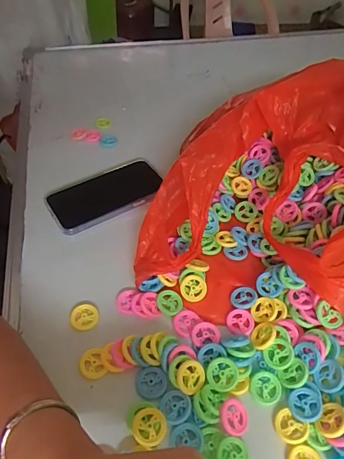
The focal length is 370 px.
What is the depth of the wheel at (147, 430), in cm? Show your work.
Opposite edges: (147, 406), (147, 449)
True size ≈ 3.7 cm
Apparent size = 449 - 406 = 43 px
Depth = focal length * true size / apparent size = 370 * 3.7 / 43 = 31.8 cm
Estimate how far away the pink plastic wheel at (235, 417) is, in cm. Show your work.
Opposite edges: (233, 397), (233, 436)
True size ≈ 3.5 cm
Apparent size = 436 - 397 = 39 px
Depth = focal length * true size / apparent size = 370 * 3.5 / 39 = 33.2 cm
